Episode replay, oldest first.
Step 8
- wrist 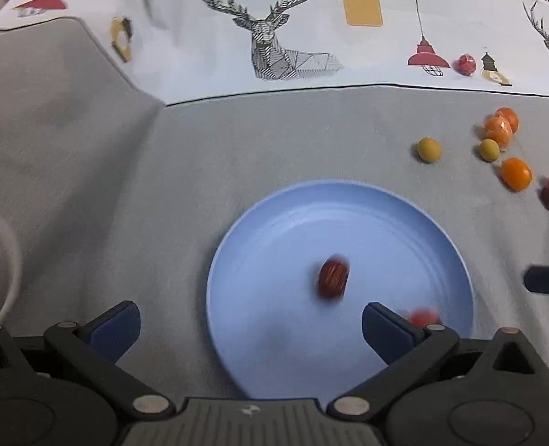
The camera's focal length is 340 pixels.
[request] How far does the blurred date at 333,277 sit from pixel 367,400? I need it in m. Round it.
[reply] 0.18 metres
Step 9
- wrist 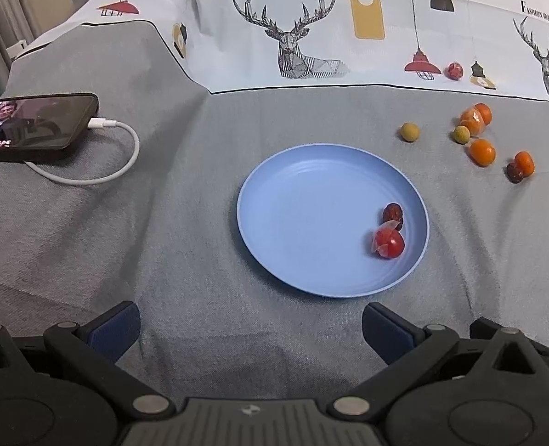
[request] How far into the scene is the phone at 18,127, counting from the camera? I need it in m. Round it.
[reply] 0.21 metres
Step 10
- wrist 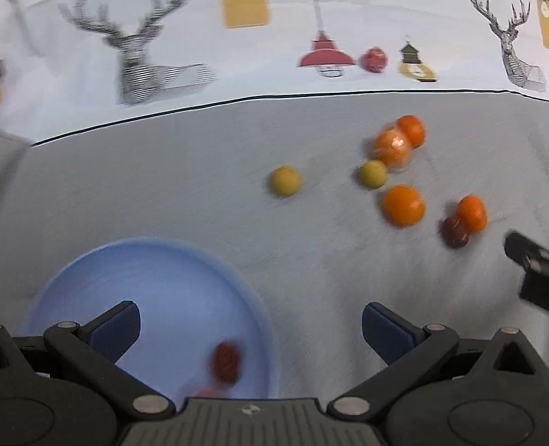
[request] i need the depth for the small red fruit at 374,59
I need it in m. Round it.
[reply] 0.41 metres
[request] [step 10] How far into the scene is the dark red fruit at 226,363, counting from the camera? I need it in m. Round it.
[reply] 0.22 metres
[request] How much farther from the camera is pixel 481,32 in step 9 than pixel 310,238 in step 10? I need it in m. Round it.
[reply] 0.24 metres
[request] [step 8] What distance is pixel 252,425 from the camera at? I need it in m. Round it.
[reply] 0.05 metres
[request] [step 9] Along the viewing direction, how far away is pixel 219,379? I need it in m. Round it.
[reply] 0.26 metres
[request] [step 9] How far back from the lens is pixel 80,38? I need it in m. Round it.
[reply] 0.33 metres
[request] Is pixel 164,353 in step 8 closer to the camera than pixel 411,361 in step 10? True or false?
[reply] false
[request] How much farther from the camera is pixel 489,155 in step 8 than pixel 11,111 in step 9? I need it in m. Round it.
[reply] 0.12 metres
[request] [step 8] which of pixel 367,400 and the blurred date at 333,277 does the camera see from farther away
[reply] the blurred date at 333,277
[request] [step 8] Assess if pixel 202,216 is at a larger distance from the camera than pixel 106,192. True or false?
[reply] true
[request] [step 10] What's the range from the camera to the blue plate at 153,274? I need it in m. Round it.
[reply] 0.26 metres
